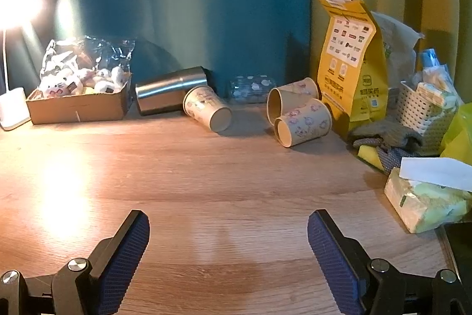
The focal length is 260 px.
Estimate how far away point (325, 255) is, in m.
0.090
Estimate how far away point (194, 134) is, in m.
0.470
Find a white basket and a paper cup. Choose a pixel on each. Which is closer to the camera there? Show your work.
White basket: at (414, 112), depth: about 36.8 cm
Paper cup: at (202, 104), depth: about 46.8 cm
Depths: 36.8 < 46.8
Answer: white basket
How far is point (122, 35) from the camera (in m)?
0.541
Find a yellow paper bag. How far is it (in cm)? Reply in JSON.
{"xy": [352, 66], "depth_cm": 39.5}
